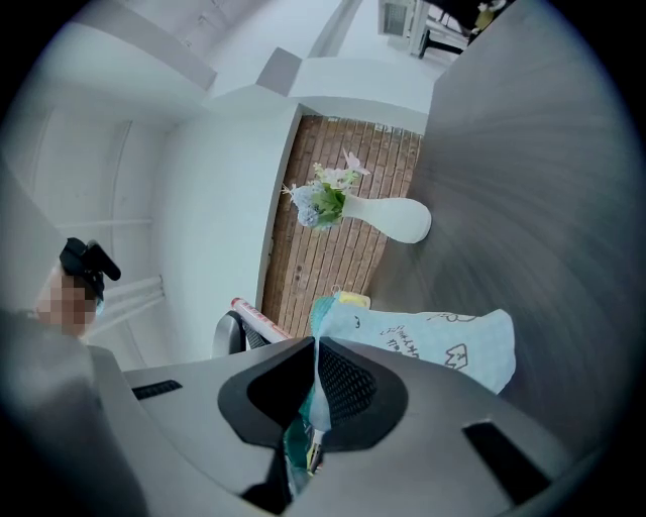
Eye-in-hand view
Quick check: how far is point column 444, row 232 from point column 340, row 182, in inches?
Roughly 8.6 inches
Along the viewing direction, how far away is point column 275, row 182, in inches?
Roughly 32.7 inches
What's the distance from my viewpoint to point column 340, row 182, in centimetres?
Roughly 27.3 centimetres
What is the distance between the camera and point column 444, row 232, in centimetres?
Roughly 23.3 centimetres
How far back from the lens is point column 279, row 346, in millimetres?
Roughly 90 millimetres
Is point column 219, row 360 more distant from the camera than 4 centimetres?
Yes
